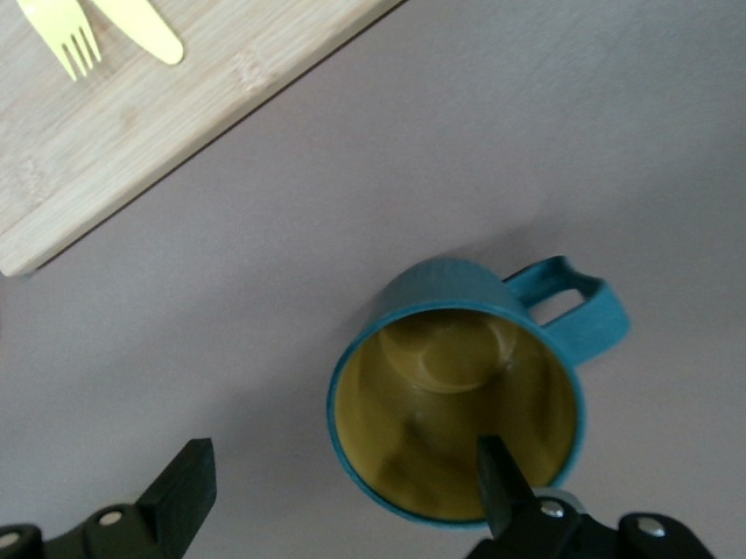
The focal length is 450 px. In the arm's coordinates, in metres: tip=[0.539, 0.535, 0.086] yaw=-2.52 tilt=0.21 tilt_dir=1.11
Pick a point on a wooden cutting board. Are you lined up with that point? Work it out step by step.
Wooden cutting board: at (84, 144)
Going straight down, the gripper lands at: (346, 445)
Offset right in the image ≈ -0.145 m
Offset up in the image ≈ 0.114 m
Image right, in the arm's axes = (cos(yaw), sin(yaw)) = (cos(-2.52), sin(-2.52)) = (-0.813, -0.582)
Image up, in the arm's axes = (-sin(yaw), cos(yaw)) = (0.582, -0.813)
Move = offset right * image right + offset up * image up = -0.145 * (-0.813, -0.582) + 0.114 * (0.582, -0.813) = (0.184, -0.008) m
New position = tip + move = (0.539, 0.535) + (0.184, -0.008) = (0.723, 0.527) m
Distance to move = sqrt(0.184^2 + (-0.008)^2) = 0.184 m
Lined up (within 0.02 m)? 0.184 >= 0.02, so no
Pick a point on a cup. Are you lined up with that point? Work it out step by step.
Cup: at (451, 363)
Going straight down, the gripper lands at: (346, 445)
Offset right in the image ≈ 0.037 m
Offset up in the image ≈ 0.005 m
Image right, in the arm's axes = (cos(yaw), sin(yaw)) = (cos(-2.52), sin(-2.52)) = (-0.813, -0.582)
Image up, in the arm's axes = (-sin(yaw), cos(yaw)) = (0.582, -0.813)
Move = offset right * image right + offset up * image up = 0.037 * (-0.813, -0.582) + 0.005 * (0.582, -0.813) = (-0.027, -0.026) m
New position = tip + move = (0.539, 0.535) + (-0.027, -0.026) = (0.512, 0.509) m
Distance to move = sqrt((-0.027)^2 + (-0.026)^2) = 0.037 m
Lined up (within 0.02 m)? 0.037 >= 0.02, so no
